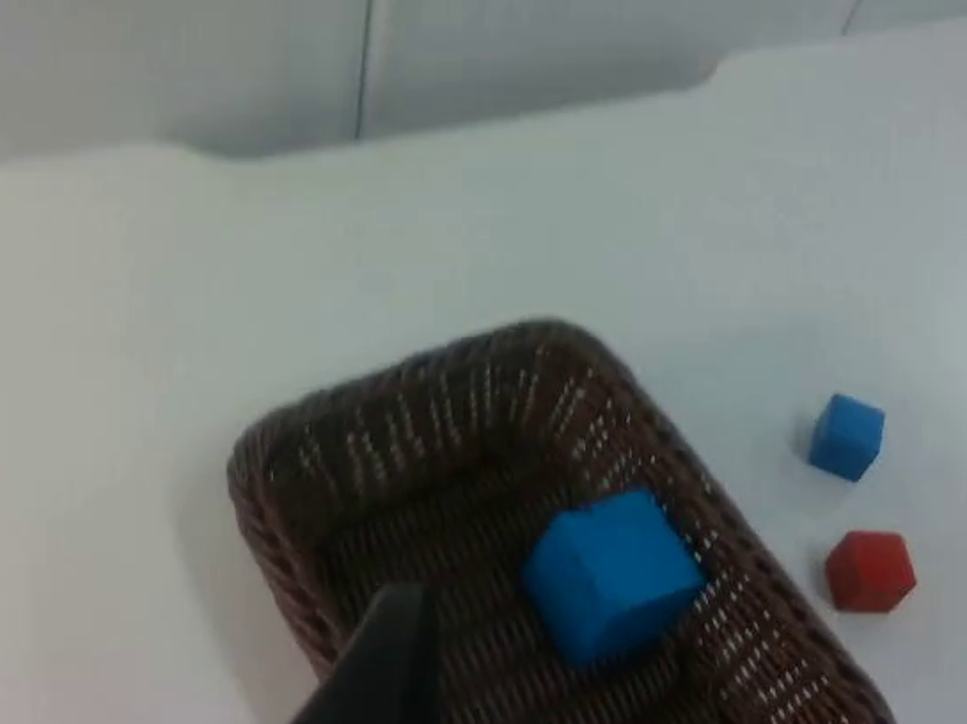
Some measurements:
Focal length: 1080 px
Operator: Identify which is larger in the physical world, the small blue cube near (613, 577) or the small red cube near (870, 568).
Robot: small blue cube
Operator: With the small blue cube near (613, 577) as the reference, is the basket near (423, 471) to its left or right in the image?
Robot: left
Operator: What horizontal direction, left or right, takes the small red cube near (870, 568) to the basket near (423, 471) in this picture?
Robot: left
